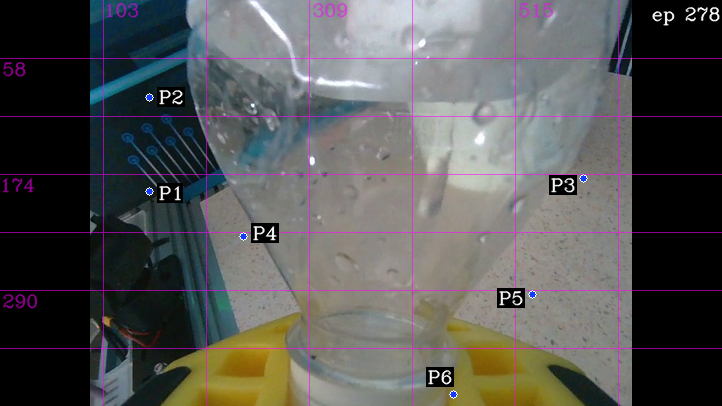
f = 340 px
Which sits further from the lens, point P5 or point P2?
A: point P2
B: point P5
A
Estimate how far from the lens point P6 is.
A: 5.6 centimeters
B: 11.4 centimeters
A
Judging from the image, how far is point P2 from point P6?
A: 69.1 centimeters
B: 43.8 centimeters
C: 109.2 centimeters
A
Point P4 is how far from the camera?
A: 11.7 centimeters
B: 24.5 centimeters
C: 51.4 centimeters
C
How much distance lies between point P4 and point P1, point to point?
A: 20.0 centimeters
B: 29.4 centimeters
B
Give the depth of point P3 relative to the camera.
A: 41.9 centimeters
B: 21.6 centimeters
A
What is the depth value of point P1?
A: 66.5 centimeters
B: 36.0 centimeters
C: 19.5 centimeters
A
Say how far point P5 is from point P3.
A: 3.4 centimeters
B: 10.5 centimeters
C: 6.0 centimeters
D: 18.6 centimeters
D
